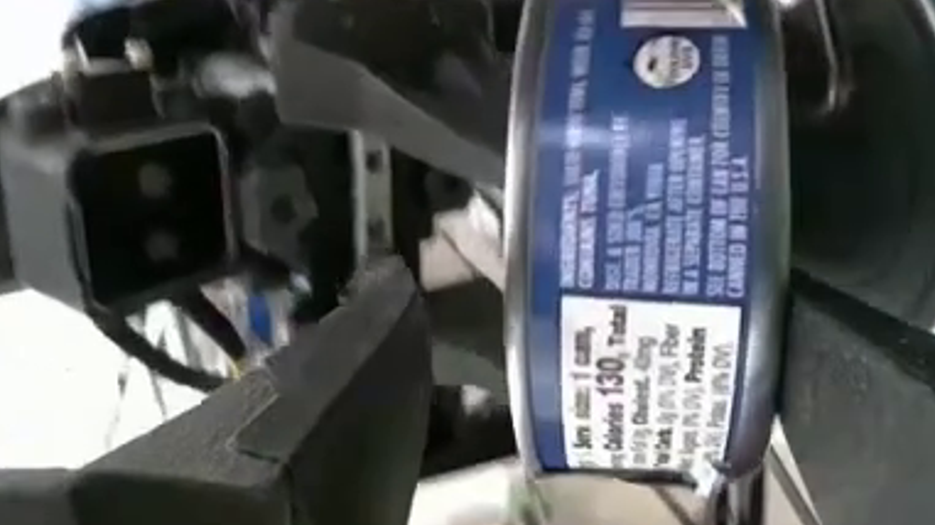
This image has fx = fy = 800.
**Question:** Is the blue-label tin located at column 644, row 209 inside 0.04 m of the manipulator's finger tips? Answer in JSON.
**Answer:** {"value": true}

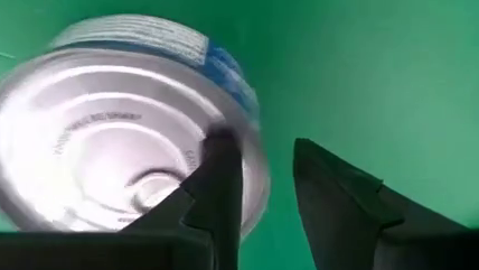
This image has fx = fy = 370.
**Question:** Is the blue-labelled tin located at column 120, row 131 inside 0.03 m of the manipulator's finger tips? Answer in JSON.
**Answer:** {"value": false}

